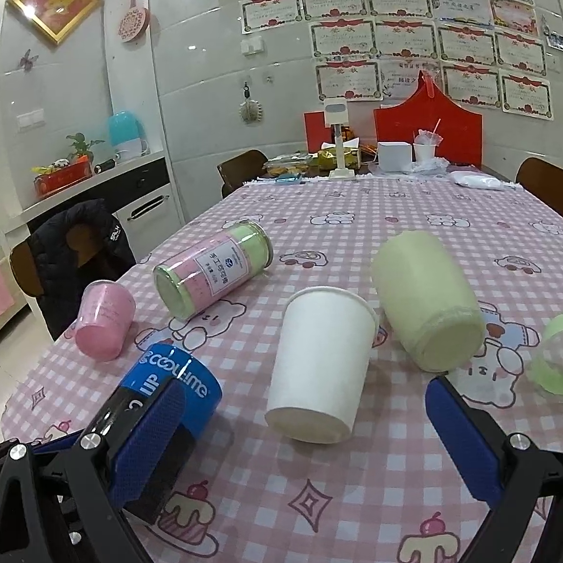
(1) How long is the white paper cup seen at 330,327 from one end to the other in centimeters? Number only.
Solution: 10.4
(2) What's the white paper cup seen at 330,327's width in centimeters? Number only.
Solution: 5.7
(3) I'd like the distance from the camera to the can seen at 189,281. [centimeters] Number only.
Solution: 28.5
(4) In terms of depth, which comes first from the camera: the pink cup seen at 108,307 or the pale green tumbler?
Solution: pale green tumbler
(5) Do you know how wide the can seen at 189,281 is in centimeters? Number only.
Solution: 6.4
